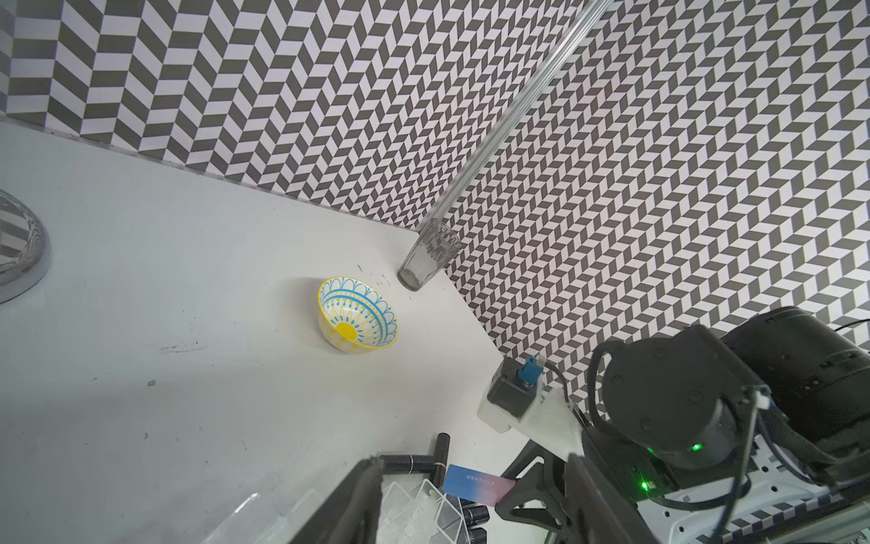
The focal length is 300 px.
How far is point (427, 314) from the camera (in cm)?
66.2
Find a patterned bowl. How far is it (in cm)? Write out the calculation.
Position in the image: (358, 320)
Endpoints: (357, 279), (359, 352)
Size in pixels = sqrt((359 - 357)^2 + (352 - 279)^2) = 73 px
Actual size: about 11.3 cm
Depth = focal length * actual size / size in pixels = 300 * 11.3 / 73 = 46.4 cm
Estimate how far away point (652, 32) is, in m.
0.640
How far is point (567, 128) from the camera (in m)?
0.733
